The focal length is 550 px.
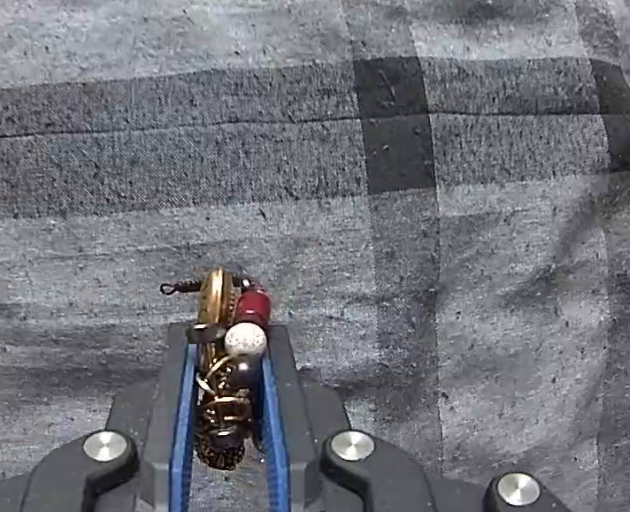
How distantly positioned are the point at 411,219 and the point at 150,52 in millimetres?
120

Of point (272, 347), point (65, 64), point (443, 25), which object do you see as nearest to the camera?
point (272, 347)

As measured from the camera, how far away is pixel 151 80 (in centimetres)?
19.6

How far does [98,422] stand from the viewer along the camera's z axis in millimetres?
190

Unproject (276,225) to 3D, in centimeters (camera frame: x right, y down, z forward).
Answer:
(-1.4, -1.1, 20.0)

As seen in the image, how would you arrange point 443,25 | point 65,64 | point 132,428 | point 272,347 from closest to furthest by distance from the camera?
point 132,428 → point 272,347 → point 65,64 → point 443,25

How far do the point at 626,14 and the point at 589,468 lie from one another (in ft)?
0.718

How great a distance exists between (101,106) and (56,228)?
50 mm

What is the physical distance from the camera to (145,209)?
194mm

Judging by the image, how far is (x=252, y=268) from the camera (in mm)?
199

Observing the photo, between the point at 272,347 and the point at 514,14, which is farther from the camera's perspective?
the point at 514,14

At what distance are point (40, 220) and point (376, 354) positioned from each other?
136 mm

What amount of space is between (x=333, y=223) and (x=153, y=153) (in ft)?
0.236

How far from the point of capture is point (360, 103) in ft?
0.675

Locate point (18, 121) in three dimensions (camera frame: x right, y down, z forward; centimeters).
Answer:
(-11.4, -5.1, 18.5)

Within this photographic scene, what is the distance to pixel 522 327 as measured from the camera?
0.212 meters

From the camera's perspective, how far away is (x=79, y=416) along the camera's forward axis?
0.188m

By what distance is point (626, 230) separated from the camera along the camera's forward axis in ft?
0.729

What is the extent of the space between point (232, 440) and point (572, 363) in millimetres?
167

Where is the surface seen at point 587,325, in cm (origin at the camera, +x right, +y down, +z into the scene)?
(12.0, 3.2, 21.7)

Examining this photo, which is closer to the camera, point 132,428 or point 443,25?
point 132,428

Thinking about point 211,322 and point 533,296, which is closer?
point 211,322

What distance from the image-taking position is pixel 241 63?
20.0 cm
